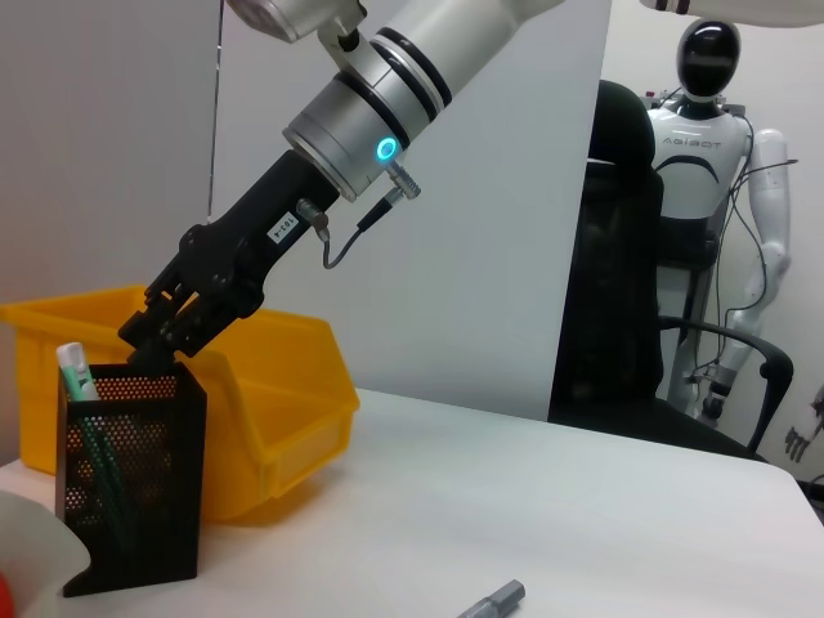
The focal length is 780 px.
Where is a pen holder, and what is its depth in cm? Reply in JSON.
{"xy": [130, 447], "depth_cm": 41.9}
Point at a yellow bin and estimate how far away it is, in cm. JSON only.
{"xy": [273, 374], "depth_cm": 61.8}
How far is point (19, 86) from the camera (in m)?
0.58
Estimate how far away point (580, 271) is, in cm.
197.5
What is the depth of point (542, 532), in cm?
56.0
